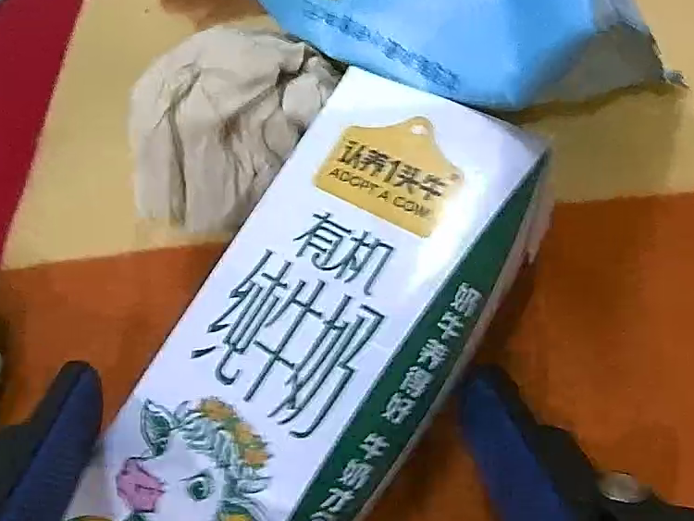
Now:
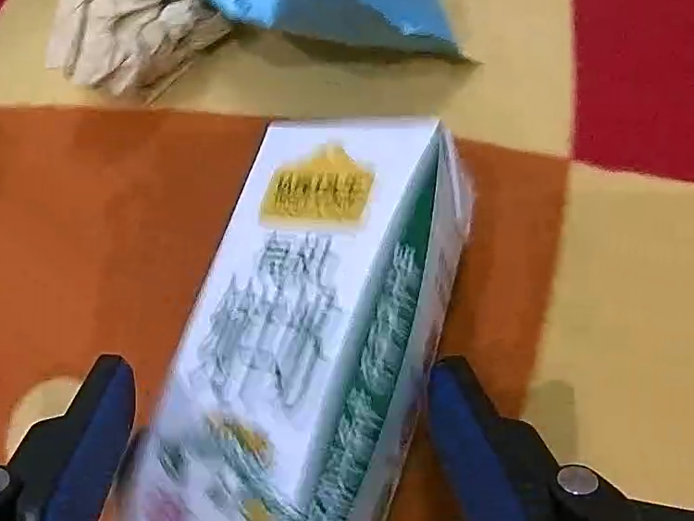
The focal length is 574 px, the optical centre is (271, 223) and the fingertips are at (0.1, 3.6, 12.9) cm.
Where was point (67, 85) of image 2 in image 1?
[175, 231]
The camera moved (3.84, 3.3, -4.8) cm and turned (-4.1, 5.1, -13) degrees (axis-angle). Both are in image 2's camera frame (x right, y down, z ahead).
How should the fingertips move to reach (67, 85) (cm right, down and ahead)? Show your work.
In image 1: (175, 231)
Lens distortion: too large to triangulate
Estimated depth ~ 21.4 cm
Right of the camera ~ -8.2 cm
Down from the camera ~ -5.5 cm
Offset = (right, down, depth) - fingertips = (-8.2, -5.5, 21.4) - (0.1, 3.6, 12.9) = (-8.3, -9.1, 8.5) cm
Between the fingers? no
